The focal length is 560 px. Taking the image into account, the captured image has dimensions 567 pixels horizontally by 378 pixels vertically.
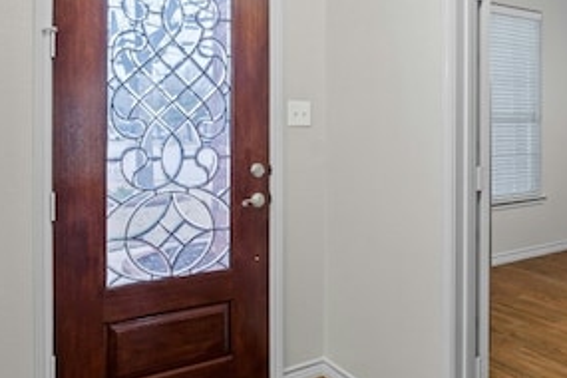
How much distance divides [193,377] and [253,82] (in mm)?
1356

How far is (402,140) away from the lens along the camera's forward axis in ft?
7.66

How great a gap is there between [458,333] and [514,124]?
3502mm

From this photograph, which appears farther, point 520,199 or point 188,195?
point 520,199

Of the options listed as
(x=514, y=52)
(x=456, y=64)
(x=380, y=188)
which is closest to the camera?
(x=456, y=64)

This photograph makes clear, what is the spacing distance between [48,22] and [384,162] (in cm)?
145

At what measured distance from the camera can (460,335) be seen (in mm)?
2132

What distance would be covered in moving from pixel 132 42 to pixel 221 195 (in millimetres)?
774

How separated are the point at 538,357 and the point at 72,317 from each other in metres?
2.37

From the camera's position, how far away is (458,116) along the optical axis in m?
2.03

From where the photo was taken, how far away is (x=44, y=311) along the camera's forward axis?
94.3 inches

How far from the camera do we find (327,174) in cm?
291

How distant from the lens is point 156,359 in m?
2.62

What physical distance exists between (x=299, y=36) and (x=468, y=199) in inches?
48.7

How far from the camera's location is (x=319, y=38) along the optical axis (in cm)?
283

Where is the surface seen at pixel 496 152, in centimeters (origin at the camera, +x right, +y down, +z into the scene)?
(198, -34, 498)

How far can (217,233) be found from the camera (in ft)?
8.85

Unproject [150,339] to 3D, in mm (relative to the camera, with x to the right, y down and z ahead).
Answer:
(-542, 626, 2600)

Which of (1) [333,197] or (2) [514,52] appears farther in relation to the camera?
(2) [514,52]

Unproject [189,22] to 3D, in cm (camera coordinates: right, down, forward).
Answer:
(-40, -74, 253)

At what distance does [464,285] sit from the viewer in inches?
83.0

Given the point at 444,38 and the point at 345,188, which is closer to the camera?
the point at 444,38

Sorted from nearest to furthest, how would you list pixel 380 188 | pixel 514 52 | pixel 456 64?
pixel 456 64
pixel 380 188
pixel 514 52
